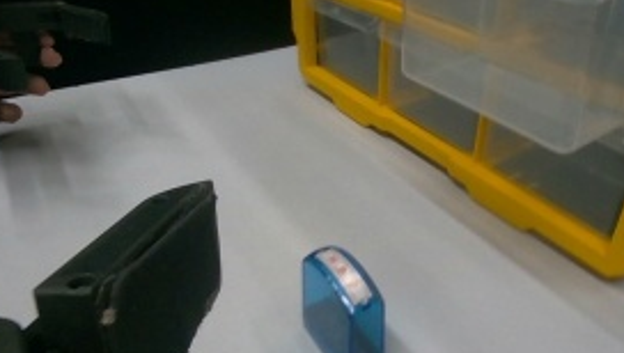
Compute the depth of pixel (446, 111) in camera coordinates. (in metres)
The depth is 0.391 metres.
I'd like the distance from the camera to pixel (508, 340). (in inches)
10.5 inches from the camera.
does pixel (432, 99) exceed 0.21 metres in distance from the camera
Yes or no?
yes
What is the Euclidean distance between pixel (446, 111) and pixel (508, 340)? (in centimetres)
About 19.1 centimetres apart.
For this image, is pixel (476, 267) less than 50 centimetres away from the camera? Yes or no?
yes
